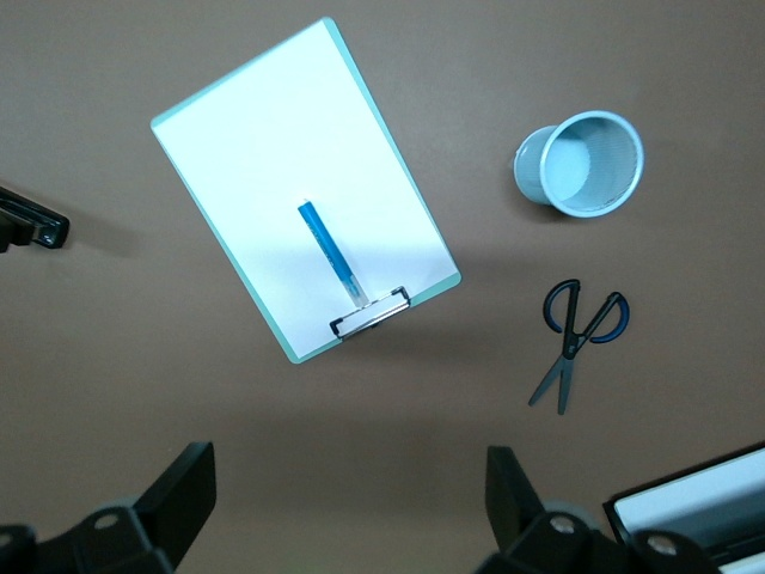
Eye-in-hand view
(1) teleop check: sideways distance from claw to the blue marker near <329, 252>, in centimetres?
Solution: Left: 4.7 centimetres
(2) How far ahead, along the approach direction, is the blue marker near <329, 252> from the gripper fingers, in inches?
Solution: 13.7 inches
